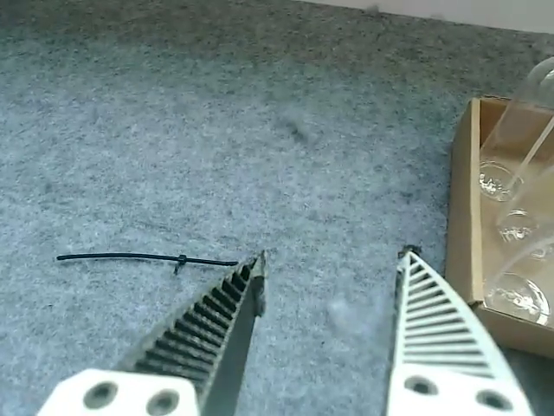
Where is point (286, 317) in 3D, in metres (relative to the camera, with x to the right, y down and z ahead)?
(0.005, 0.061, 0.218)

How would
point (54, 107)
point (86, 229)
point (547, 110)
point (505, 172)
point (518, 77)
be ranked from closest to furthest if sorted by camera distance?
point (547, 110) → point (86, 229) → point (505, 172) → point (54, 107) → point (518, 77)

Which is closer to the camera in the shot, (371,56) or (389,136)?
(389,136)

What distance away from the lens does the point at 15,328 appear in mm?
214

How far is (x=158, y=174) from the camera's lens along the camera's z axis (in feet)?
0.901

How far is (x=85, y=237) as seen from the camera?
0.807 ft

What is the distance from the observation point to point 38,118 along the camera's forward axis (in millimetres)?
305

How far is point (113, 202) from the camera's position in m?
0.261

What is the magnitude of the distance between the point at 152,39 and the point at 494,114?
295 millimetres

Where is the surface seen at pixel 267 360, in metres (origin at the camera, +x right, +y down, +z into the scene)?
(-0.005, 0.080, 0.206)

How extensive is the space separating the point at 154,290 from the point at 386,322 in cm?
13.3

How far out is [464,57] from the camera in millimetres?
353

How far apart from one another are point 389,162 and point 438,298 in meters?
0.194

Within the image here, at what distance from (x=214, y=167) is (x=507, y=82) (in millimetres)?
260

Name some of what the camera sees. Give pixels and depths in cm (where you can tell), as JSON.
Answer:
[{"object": "table", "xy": [174, 130], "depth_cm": 29.9}, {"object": "black wire", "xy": [147, 256]}]

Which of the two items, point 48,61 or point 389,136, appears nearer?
point 389,136

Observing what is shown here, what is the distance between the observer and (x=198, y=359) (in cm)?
8.7

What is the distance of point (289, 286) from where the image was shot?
22.9cm
